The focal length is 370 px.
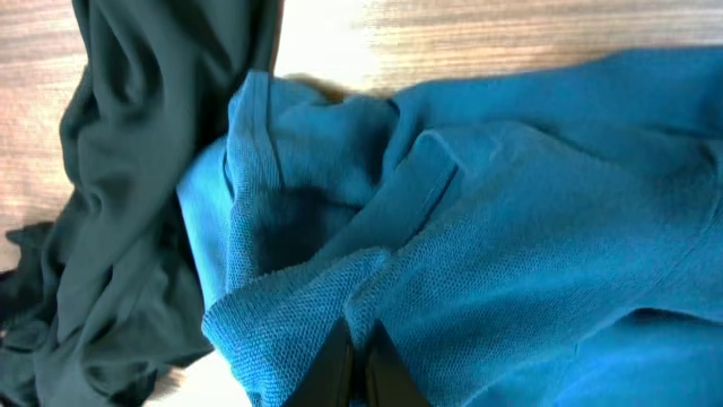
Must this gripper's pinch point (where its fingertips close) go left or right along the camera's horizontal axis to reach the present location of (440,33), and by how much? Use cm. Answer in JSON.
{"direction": "right", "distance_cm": 4.3}

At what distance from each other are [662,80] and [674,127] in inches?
0.99

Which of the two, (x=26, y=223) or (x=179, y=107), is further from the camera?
(x=26, y=223)

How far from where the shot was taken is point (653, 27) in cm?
18.2

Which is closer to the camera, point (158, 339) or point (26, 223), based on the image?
point (158, 339)

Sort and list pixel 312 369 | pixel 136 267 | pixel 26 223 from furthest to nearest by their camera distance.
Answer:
pixel 26 223 → pixel 136 267 → pixel 312 369

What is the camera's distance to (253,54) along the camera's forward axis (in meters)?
0.208

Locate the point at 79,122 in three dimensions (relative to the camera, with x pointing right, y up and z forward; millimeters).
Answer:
(-176, 51, 225)

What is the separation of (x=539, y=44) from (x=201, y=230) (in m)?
0.223

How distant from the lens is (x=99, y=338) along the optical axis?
262mm

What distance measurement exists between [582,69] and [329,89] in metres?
0.138

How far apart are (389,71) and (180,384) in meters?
0.331

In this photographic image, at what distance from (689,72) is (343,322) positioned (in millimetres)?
216

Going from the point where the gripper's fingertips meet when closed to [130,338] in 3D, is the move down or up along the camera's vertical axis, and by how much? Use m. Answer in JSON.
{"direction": "down", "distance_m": 0.060}

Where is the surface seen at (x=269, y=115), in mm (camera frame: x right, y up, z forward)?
(-50, 48, 198)

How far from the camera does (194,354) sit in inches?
10.48

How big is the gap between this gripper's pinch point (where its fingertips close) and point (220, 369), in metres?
0.280

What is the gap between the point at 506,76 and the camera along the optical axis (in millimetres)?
200

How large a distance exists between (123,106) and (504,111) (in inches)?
8.29

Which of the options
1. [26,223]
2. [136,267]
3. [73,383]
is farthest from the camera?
[26,223]

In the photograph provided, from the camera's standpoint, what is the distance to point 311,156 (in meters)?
0.192

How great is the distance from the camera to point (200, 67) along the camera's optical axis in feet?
0.625

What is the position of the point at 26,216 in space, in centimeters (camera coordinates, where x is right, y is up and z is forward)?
(-27.1, -1.0, 29.3)

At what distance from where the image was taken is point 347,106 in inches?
8.00

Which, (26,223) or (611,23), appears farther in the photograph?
(26,223)

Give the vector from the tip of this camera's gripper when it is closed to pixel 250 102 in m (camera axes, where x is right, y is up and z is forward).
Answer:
(-0.059, 0.089, 0.102)

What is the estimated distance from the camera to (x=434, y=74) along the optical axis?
0.207 metres
